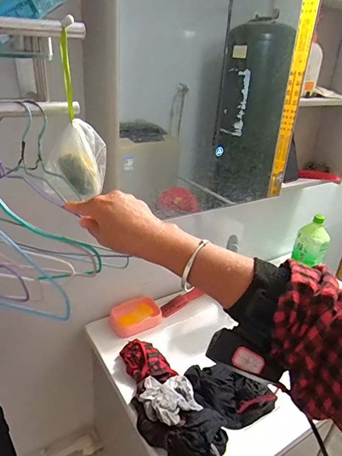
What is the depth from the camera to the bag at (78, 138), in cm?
50.3
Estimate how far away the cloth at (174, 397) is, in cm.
68.1
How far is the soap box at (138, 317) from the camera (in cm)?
89.9
